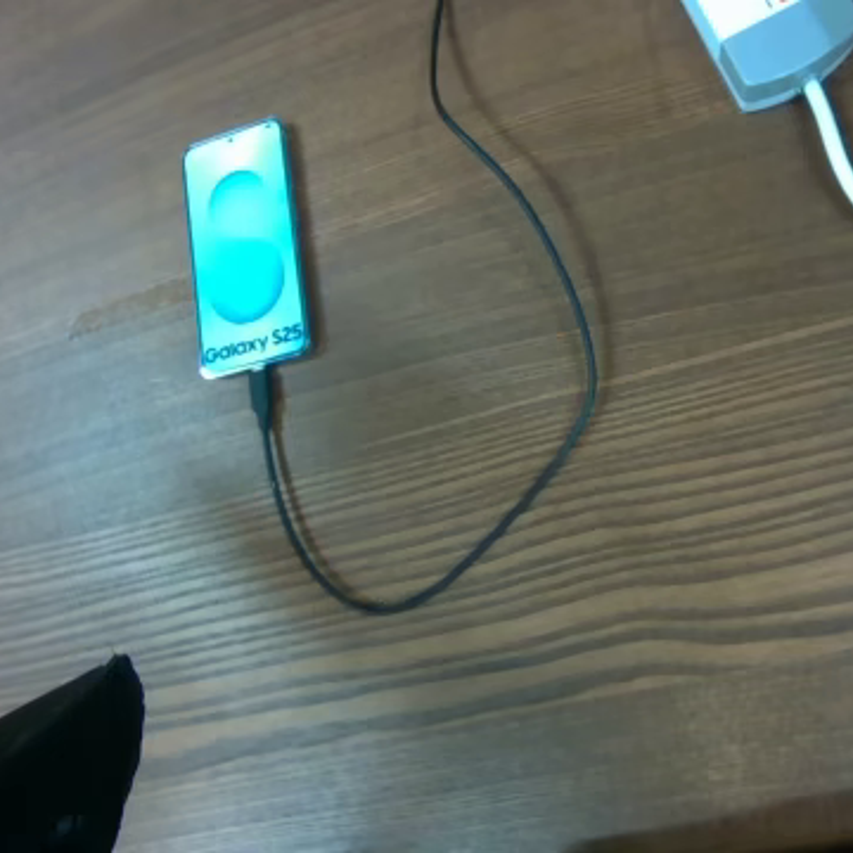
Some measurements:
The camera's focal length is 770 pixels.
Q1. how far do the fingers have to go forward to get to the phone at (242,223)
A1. Looks like 38.1 cm.

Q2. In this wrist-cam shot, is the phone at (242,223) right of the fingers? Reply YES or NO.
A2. NO

